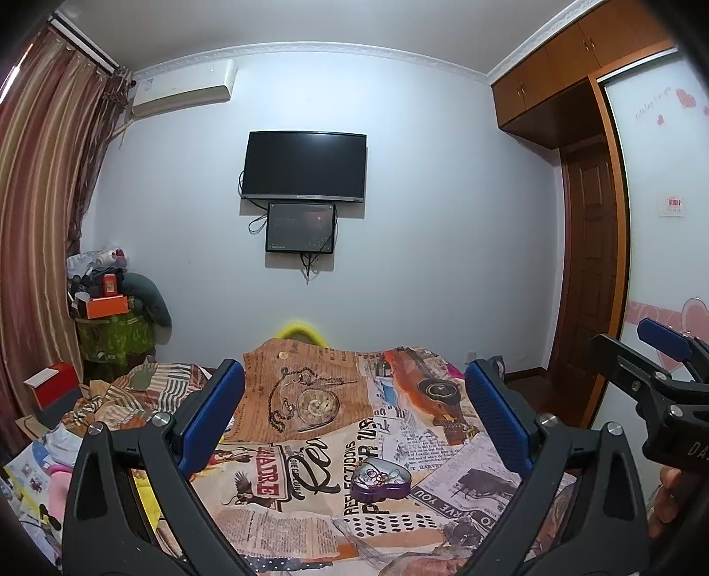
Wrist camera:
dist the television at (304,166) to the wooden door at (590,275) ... 2.14 m
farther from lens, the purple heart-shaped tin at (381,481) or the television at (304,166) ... the television
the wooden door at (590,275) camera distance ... 1.48 m
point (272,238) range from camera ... 1.48 m
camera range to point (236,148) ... 1.45 m
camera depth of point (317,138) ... 1.45 m
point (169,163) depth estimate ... 1.38 m
